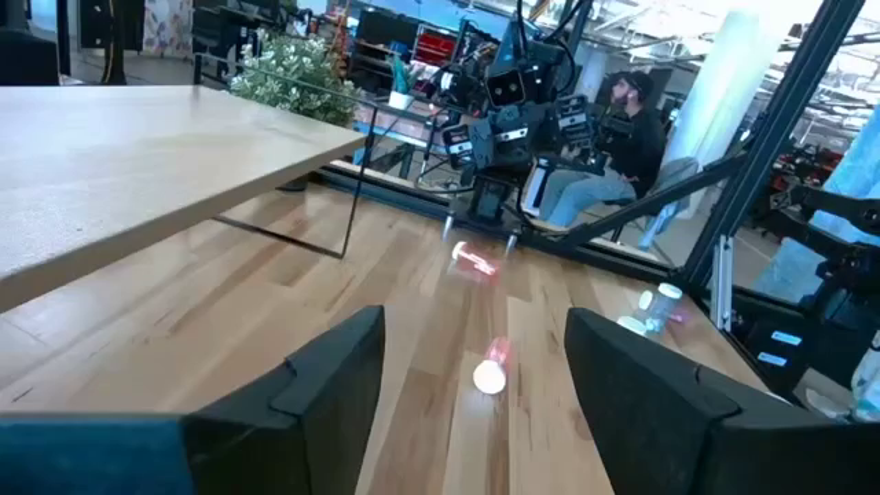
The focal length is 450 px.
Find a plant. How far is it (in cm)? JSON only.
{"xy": [297, 59], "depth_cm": 57.4}
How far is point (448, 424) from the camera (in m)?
0.325
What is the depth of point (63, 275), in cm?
14.6
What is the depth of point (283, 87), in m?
0.566
